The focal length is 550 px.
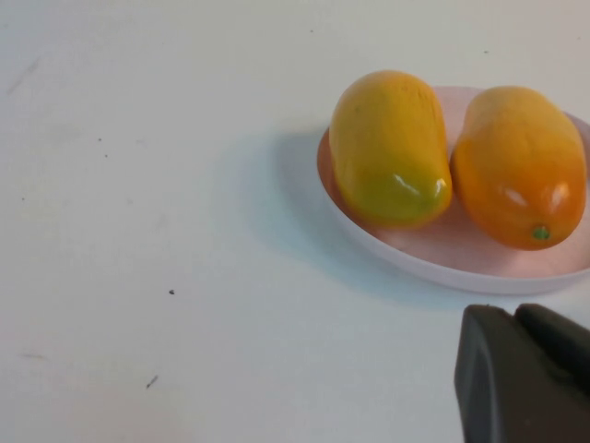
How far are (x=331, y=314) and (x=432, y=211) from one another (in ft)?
0.233

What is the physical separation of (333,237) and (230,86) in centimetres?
19.3

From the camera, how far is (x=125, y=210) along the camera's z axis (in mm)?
336

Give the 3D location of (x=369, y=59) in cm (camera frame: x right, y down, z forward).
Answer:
(6.5, -14.2, 46.8)

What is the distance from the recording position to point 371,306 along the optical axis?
0.897ft

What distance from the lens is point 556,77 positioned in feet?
1.405

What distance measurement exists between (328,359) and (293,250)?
7.2 centimetres

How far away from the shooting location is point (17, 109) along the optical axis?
42.6 centimetres

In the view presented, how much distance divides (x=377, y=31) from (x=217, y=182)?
24.8 cm

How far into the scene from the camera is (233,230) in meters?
0.318

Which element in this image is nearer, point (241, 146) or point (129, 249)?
point (129, 249)

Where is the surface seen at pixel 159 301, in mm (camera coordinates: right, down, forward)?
(-67, 37, 282)

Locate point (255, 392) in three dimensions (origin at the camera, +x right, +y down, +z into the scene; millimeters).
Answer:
(-15, 71, 242)

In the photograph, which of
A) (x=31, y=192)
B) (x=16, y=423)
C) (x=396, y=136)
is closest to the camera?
(x=16, y=423)

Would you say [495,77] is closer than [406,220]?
No

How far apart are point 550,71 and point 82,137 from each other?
35.6cm

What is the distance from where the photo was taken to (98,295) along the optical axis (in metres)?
0.287

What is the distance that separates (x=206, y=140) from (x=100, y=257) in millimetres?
121

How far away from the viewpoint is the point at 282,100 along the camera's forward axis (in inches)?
16.73

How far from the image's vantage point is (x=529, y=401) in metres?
0.075

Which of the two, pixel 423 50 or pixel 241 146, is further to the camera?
pixel 423 50

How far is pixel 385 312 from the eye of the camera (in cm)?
27.0

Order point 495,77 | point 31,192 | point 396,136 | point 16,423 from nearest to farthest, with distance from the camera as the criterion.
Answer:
point 16,423 → point 396,136 → point 31,192 → point 495,77
